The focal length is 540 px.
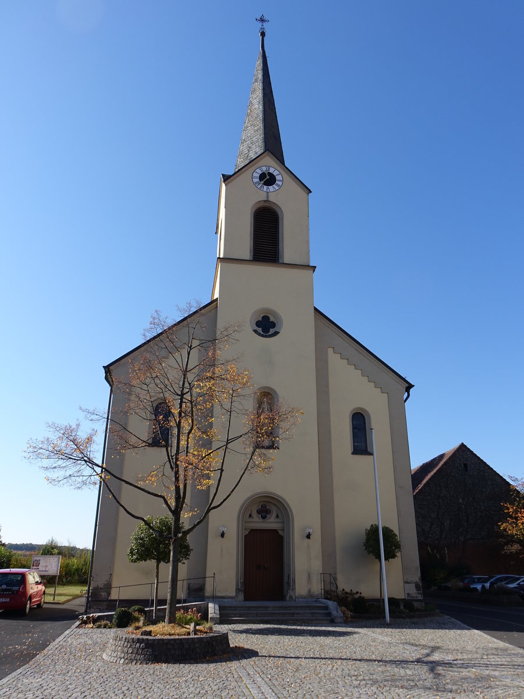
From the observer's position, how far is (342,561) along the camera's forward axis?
63.1 feet

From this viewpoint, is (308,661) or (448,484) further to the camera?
(448,484)

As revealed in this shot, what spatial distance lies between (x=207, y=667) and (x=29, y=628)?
7.88 metres

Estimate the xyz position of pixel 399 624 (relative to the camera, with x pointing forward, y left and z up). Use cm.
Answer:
(1619, -414, -829)

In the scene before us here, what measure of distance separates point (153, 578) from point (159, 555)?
289 centimetres

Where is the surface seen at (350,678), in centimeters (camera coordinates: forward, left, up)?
(883, -146, -542)

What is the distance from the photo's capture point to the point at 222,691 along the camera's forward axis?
7.90 meters

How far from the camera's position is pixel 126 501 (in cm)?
1853

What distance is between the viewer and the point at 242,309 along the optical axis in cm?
2186

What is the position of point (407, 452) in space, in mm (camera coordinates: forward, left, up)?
(21031, -5699, -4032)

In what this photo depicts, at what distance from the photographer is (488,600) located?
81.8ft

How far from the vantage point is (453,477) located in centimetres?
3300

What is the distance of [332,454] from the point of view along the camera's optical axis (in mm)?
20531

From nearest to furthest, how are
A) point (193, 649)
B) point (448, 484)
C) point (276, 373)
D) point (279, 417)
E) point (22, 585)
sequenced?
point (193, 649)
point (279, 417)
point (22, 585)
point (276, 373)
point (448, 484)

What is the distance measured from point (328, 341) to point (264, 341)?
2970mm

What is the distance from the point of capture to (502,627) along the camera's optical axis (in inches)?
648

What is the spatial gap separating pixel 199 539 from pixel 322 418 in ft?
21.2

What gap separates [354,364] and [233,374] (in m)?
9.19

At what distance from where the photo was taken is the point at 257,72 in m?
31.0

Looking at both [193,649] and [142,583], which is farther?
[142,583]

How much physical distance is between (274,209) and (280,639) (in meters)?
17.6

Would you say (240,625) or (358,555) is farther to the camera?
(358,555)

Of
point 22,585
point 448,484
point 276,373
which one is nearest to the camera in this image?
point 22,585
